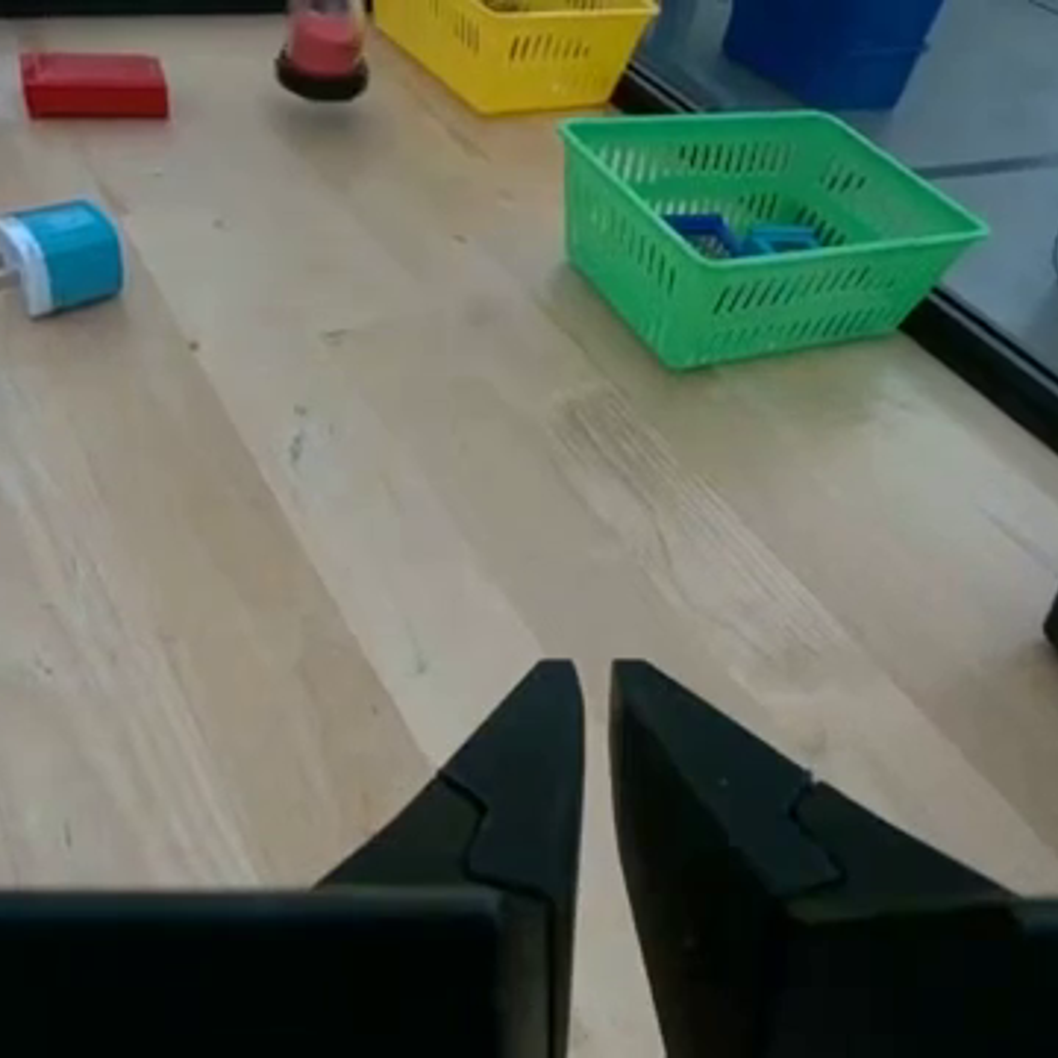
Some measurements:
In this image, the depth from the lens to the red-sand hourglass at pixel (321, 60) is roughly 46 centimeters.
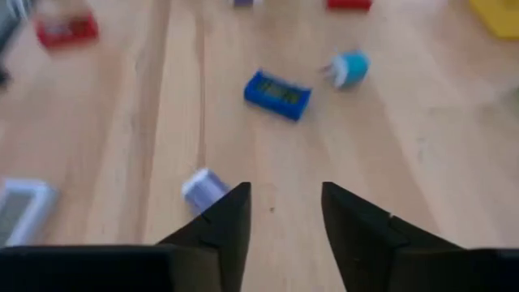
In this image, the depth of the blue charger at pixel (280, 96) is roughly 27 centimeters.
